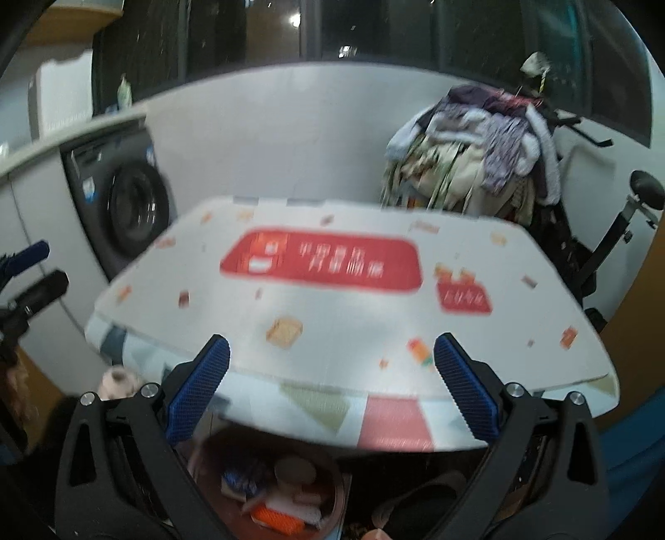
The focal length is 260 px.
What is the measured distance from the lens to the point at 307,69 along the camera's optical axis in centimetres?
95.3

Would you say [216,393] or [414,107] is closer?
[216,393]

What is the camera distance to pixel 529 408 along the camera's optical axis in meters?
0.052

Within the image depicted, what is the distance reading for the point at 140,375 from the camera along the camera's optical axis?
0.275m

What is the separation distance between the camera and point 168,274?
17.57 inches

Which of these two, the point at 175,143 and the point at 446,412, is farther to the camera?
the point at 175,143

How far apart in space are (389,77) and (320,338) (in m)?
1.259

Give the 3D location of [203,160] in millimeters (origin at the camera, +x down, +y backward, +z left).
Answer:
(-568, -1163, 697)

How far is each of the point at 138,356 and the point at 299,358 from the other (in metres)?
0.261

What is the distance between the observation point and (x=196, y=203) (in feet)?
4.284

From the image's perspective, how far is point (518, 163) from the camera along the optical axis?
664 millimetres

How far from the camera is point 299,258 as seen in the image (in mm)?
487

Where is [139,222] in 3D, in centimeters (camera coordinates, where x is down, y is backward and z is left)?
(-22.4, -103.5, 100.7)

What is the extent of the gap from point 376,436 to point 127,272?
593 mm

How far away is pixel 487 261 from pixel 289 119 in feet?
3.582

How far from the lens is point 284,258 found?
1.592ft

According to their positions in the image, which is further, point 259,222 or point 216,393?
point 259,222

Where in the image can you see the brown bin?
(332, 490)
